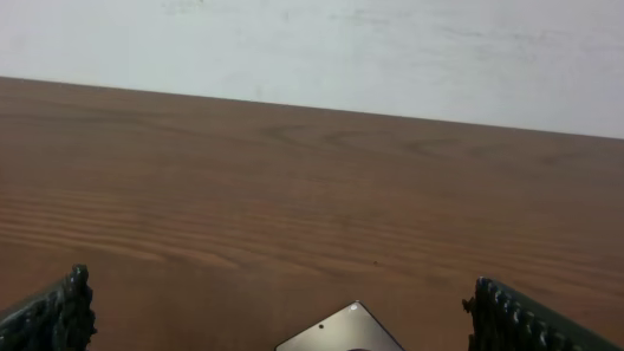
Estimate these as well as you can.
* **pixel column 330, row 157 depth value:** 49.0 centimeters
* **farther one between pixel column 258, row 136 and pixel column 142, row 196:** Pixel column 258, row 136
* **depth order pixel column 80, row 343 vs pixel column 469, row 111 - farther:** Pixel column 469, row 111
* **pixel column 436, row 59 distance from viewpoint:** 58.1 centimeters
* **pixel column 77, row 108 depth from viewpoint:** 51.8 centimeters
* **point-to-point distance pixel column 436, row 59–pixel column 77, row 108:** 52.7 centimeters
